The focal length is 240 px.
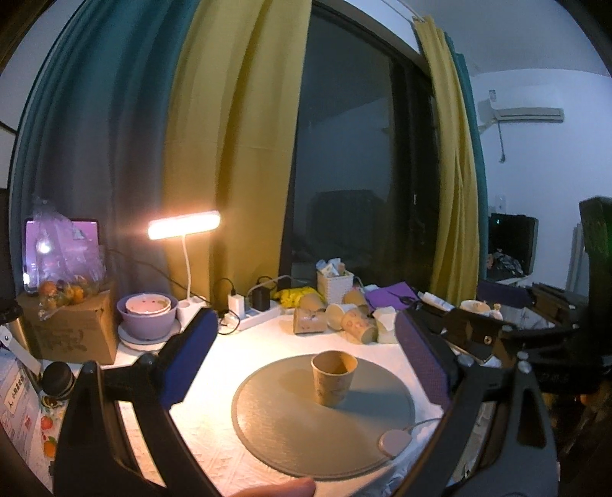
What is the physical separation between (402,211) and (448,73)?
995 mm

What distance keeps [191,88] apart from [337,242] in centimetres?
80.6

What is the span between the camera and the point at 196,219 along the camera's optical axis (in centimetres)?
42.9

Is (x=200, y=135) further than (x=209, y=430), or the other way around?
(x=200, y=135)

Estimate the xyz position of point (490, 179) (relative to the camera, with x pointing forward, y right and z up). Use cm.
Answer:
(157.1, 167.7, 61.5)

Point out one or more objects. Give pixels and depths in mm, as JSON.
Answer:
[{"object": "round grey mat", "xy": [290, 432], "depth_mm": 269}, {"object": "brown paper cup", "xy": [333, 377], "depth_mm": 309}]

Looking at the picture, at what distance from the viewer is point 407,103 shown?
1.132 m

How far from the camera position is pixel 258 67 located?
1.700ft

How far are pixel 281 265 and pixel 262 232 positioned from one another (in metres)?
0.156

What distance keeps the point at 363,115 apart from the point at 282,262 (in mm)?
836

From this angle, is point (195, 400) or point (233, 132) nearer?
point (195, 400)

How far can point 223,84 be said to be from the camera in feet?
1.582

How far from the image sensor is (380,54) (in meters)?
1.038

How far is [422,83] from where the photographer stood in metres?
1.124

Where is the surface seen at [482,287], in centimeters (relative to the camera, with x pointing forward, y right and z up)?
(17.4, 16.9, -3.8)

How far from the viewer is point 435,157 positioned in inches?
46.91

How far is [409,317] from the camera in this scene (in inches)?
3.98

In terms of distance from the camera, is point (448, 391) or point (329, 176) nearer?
point (448, 391)
